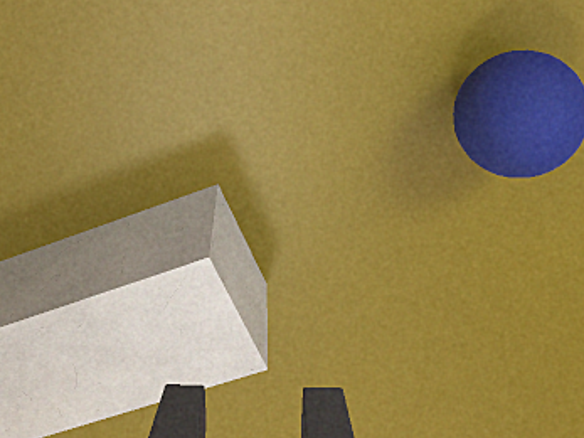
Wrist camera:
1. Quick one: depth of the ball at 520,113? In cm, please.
That's 18.7 centimeters.
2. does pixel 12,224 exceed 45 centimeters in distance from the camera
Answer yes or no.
no
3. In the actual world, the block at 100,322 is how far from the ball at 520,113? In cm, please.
Best guess: 14.3 centimeters.
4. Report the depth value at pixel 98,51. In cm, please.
Its depth is about 20.9 centimeters.
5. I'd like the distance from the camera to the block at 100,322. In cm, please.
Its depth is about 20.8 centimeters.
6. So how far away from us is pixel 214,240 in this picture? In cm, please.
It's about 20.9 centimeters away.
